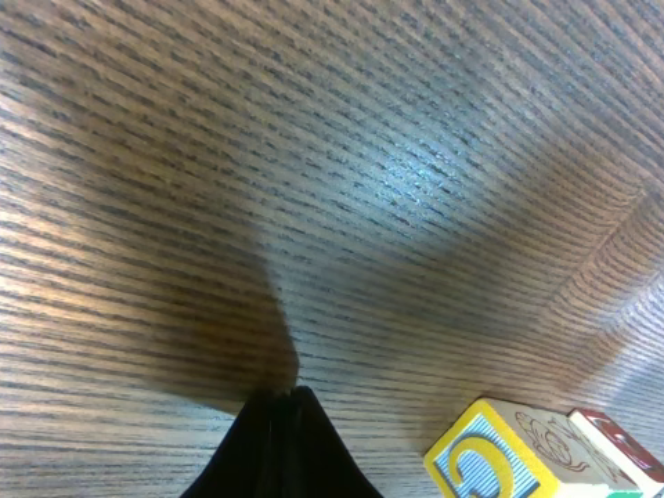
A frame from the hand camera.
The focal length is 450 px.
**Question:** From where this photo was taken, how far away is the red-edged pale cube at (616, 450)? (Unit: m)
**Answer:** 0.142

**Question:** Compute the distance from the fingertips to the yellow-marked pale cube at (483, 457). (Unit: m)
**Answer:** 0.065

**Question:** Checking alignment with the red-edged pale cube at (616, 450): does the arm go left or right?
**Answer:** right

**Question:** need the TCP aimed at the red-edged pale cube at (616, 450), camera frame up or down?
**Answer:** down

